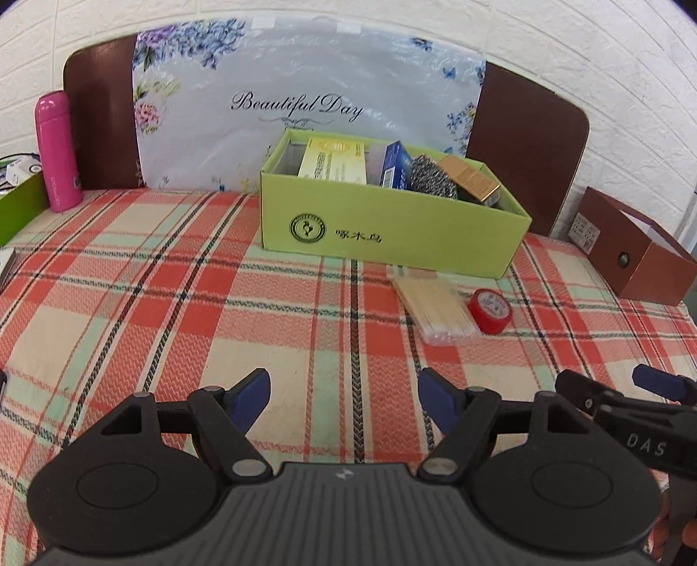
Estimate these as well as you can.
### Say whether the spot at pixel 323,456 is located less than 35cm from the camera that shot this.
yep

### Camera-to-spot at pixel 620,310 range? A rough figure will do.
roughly 35cm

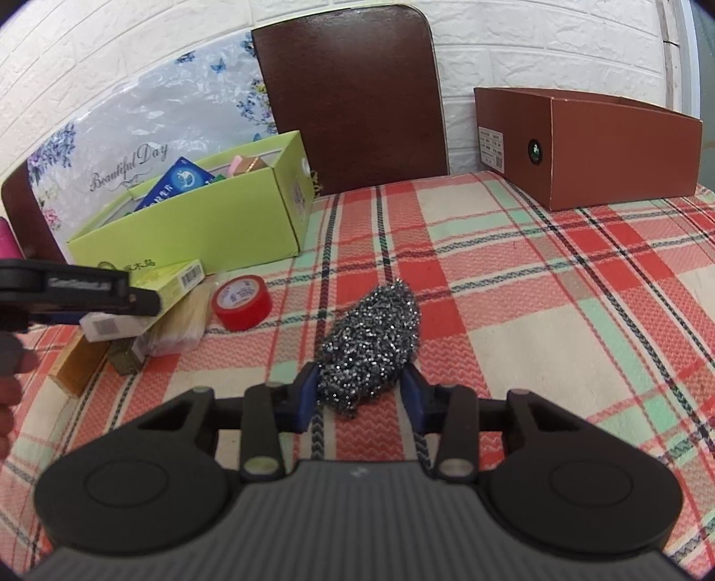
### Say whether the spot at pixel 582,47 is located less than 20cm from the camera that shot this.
nope

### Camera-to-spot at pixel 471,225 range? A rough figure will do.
roughly 28cm

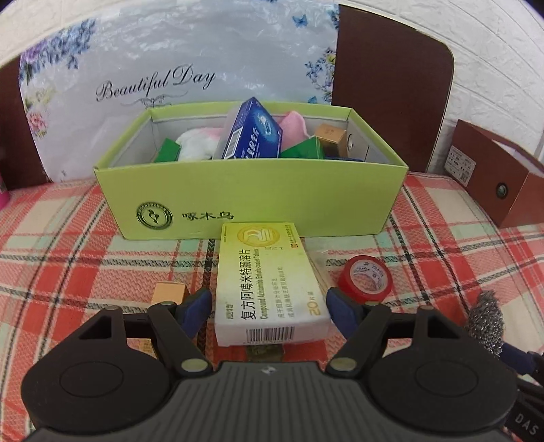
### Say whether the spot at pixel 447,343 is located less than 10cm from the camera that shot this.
yep

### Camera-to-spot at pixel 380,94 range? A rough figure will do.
roughly 30cm

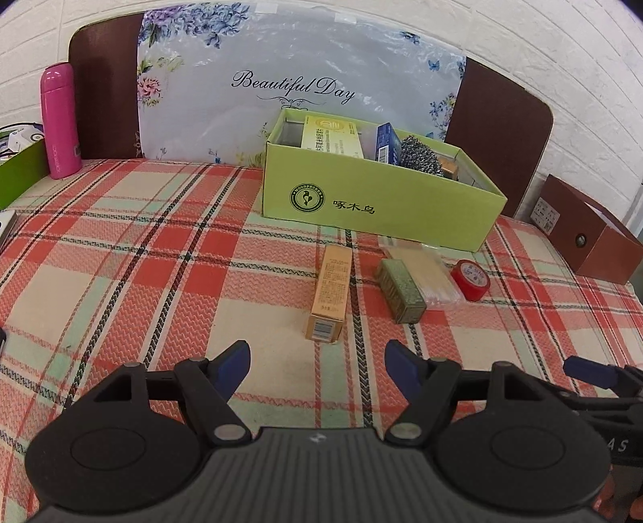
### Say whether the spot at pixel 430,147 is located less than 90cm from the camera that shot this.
yep

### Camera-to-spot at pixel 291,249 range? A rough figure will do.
roughly 29cm

